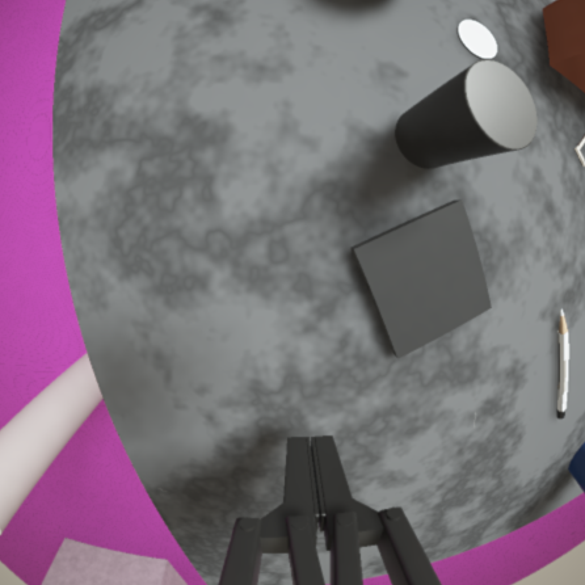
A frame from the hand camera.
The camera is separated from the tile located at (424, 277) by 0.125 metres.
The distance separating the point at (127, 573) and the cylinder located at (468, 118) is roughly 2.357 metres.
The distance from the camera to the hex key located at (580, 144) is 0.113 metres.
